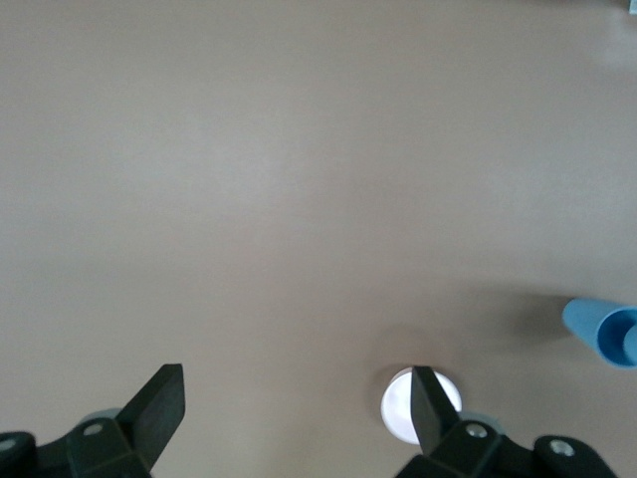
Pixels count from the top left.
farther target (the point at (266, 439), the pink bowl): Not in frame
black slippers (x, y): Not found
